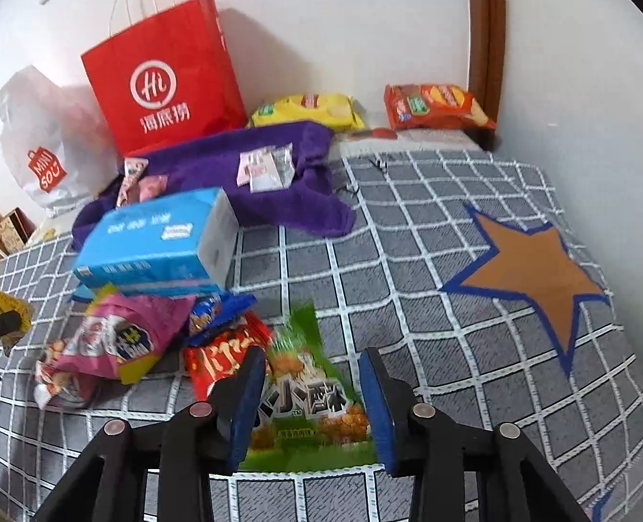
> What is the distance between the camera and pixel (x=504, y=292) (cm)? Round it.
about 20 cm
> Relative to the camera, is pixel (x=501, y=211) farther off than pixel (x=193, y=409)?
yes
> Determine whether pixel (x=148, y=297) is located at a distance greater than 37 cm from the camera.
no
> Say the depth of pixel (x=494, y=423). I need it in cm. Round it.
about 14 cm
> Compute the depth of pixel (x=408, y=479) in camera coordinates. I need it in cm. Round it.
about 12 cm
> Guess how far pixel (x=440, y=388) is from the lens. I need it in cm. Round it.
about 16 cm
